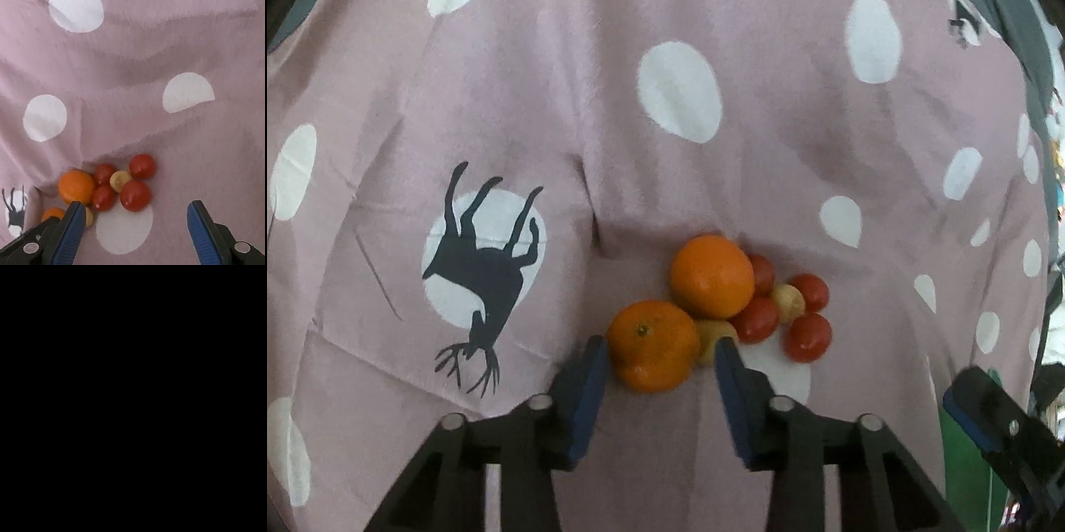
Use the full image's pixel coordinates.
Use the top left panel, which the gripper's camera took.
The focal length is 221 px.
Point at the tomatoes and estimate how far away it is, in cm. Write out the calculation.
Location: (136, 196)
Edges: (123, 205), (148, 186)
Size in pixels = √((148 − 123)² + (205 − 186)²) = 31 px
Real size ≈ 3.2 cm
Distance from the camera = focal length × real size / size in pixels = 221 × 3.2 / 31 = 22.8 cm
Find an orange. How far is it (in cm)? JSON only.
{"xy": [77, 187], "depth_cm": 23.5}
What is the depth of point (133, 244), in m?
0.202
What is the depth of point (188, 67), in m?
0.261
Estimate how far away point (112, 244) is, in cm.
21.1
